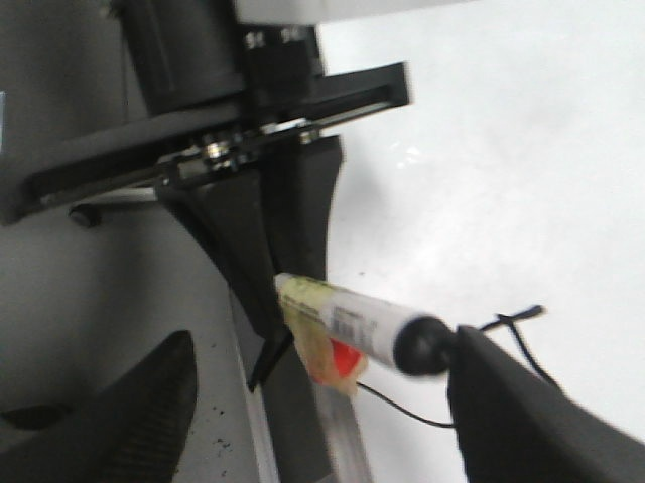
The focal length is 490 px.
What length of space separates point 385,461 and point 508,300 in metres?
0.11

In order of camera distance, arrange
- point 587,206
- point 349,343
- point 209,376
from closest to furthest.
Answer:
point 349,343 → point 587,206 → point 209,376

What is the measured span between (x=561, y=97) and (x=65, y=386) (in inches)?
46.37

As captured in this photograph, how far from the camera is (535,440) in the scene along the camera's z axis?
0.07 meters

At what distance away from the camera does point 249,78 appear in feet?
0.51

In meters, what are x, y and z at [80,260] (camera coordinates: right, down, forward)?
(-0.632, 0.075, 1.274)

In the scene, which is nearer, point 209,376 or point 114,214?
point 209,376

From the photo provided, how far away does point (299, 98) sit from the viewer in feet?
0.55

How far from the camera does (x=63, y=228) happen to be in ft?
4.29

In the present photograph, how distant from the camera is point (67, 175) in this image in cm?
14.0

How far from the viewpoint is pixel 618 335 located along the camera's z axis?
0.740 feet

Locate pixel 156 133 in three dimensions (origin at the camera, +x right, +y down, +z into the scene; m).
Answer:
(-0.052, -0.030, 0.151)

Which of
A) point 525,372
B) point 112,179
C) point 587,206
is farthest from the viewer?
point 587,206

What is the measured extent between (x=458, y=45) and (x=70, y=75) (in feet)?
3.09

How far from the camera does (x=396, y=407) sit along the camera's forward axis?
0.874ft

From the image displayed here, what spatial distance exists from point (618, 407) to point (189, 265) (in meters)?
1.21

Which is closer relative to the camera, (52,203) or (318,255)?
(52,203)

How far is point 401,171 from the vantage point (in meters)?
0.31

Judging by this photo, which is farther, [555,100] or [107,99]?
[107,99]

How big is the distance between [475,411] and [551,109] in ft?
0.74

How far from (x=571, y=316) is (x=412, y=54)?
0.20 m

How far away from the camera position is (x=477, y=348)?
99 mm

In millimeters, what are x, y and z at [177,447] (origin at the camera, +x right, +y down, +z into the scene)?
(-29, 42, 97)
